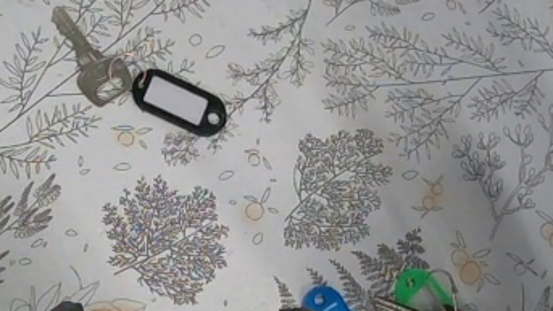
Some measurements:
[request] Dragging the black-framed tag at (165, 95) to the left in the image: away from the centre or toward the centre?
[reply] Away from the centre
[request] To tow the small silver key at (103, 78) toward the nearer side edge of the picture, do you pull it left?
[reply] Yes
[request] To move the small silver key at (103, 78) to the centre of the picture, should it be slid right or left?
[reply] Right
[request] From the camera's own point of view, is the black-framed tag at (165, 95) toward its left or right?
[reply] Left
